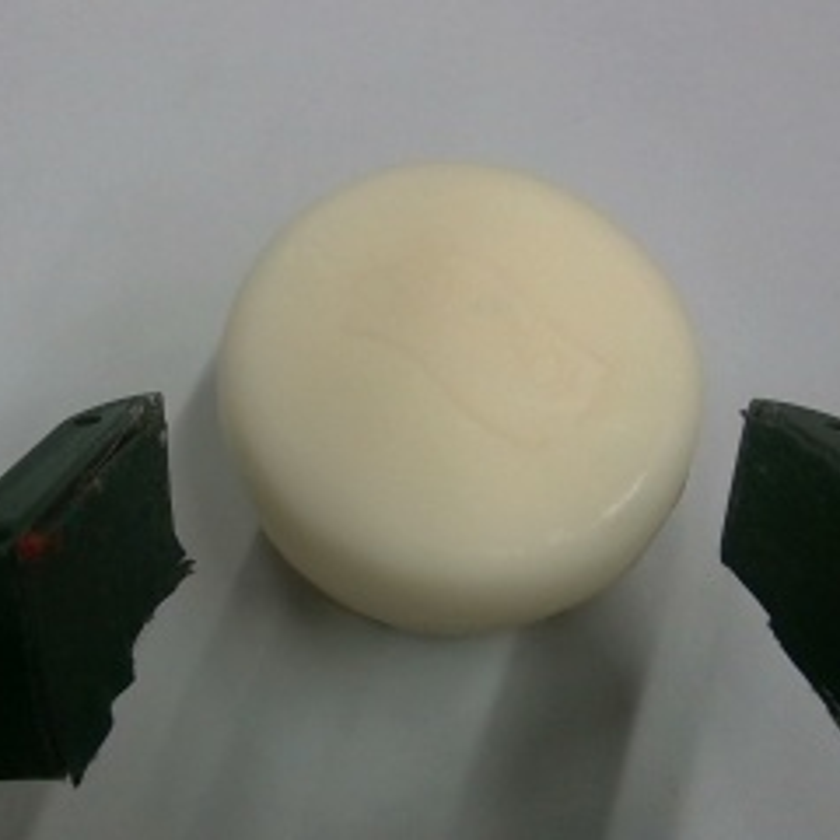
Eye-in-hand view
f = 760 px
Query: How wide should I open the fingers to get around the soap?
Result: ~6.2 centimetres.
